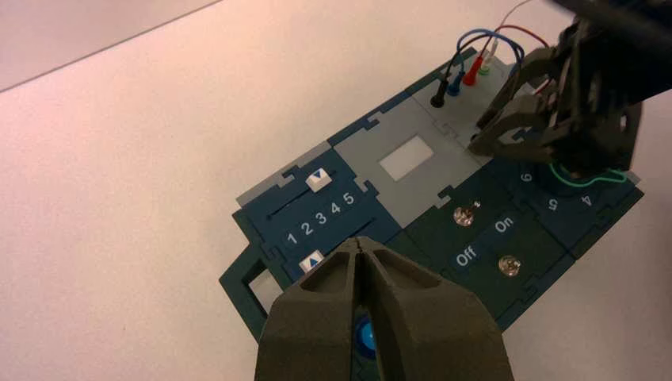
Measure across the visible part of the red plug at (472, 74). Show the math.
Real size ≈ 2.9 cm
Edges: (467, 85), (481, 57)
Size in pixels = √((481 - 467)² + (85 - 57)²) = 31 px
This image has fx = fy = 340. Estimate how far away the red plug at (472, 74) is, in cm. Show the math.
Depth = focal length × real size / size in pixels = 340 × 2.9 / 31 = 31.8 cm
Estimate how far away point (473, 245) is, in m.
0.29
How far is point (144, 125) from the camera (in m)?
0.40
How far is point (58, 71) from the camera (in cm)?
43.4
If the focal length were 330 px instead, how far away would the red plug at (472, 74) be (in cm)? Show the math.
Depth = focal length × real size / size in pixels = 330 × 2.9 / 31 = 30.9 cm
